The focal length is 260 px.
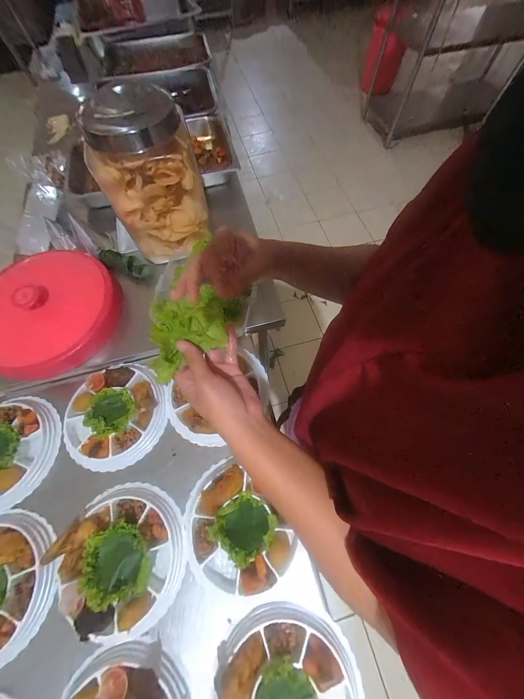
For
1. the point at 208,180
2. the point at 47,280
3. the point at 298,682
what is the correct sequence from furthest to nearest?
1. the point at 208,180
2. the point at 47,280
3. the point at 298,682

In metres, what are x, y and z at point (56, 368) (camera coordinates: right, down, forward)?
(-0.471, 0.044, 0.588)

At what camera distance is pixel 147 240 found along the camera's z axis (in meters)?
0.646

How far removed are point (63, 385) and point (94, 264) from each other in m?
0.319

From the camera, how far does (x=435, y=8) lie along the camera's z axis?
1478 mm

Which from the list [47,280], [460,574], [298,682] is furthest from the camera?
[47,280]

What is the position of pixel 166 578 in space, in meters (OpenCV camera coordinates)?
(-0.165, 0.398, 0.444)

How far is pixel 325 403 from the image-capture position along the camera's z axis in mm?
290

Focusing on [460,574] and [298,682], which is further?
[298,682]

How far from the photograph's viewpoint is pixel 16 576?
44.7 centimetres

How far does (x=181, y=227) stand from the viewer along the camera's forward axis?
2.035 ft

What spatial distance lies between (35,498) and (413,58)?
279.8cm

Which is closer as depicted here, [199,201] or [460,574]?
[460,574]

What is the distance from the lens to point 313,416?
31.2 centimetres

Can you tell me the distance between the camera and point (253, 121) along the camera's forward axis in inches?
86.50

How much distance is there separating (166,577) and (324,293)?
548 mm

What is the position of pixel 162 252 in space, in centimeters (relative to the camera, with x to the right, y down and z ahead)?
(-26.0, -25.3, 66.7)

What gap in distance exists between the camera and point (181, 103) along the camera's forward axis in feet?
3.361

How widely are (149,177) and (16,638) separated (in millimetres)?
849

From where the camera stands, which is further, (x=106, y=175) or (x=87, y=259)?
(x=87, y=259)

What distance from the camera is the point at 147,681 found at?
388 millimetres

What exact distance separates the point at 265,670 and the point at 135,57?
2.033 metres

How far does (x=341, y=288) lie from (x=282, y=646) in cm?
55.2
